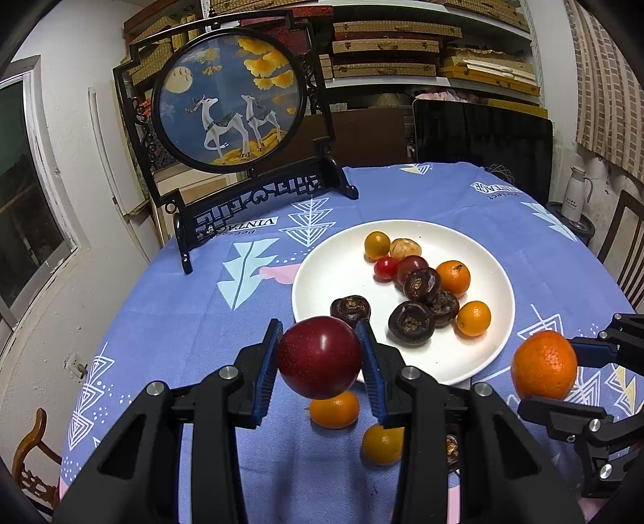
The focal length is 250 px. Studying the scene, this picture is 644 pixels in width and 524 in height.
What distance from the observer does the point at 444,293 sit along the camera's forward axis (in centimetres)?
23.7

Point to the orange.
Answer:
(543, 365)

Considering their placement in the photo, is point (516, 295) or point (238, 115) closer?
point (516, 295)

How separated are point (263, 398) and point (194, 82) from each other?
0.484 meters

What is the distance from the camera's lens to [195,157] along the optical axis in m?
0.386

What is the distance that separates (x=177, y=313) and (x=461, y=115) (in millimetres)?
1327

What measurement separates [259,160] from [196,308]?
30.1 cm

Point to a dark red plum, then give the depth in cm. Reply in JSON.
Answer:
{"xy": [320, 357], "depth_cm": 9.0}

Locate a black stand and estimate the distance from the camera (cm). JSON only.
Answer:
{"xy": [230, 101], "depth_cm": 36.4}

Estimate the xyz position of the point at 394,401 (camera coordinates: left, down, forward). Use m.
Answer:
(-0.024, 0.042, 0.066)

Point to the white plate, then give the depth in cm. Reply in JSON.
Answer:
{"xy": [499, 331], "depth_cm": 19.1}

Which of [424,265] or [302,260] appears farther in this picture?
[302,260]

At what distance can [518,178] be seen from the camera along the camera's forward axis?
983mm

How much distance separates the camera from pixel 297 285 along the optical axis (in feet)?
0.899

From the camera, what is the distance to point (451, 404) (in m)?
0.063

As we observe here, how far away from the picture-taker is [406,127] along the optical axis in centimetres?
103.2

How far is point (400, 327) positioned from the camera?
214mm

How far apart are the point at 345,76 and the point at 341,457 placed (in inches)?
51.10

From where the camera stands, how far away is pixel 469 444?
0.161ft

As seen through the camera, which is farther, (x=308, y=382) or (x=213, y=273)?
(x=213, y=273)

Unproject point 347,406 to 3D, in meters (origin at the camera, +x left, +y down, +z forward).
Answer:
(-0.022, 0.108, 0.168)
